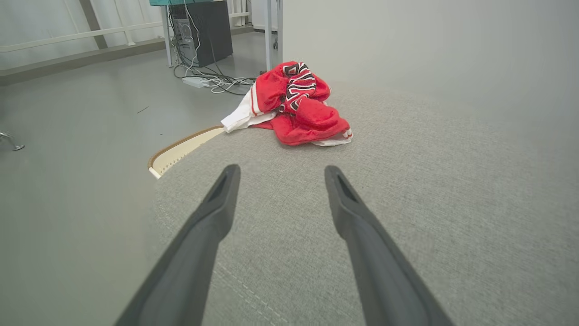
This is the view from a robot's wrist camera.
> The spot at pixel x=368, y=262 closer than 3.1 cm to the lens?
no
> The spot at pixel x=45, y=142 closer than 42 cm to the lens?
no
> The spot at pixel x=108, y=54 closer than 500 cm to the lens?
yes
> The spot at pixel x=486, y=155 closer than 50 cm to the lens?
yes
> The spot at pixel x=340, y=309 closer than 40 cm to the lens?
yes
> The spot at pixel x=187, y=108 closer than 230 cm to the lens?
yes
